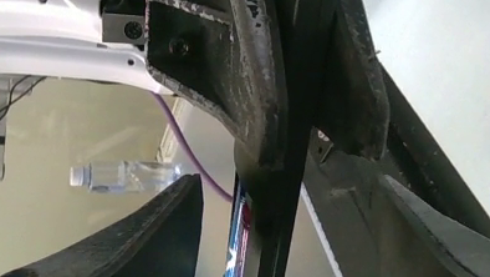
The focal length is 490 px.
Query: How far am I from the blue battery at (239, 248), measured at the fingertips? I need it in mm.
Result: ~25 millimetres
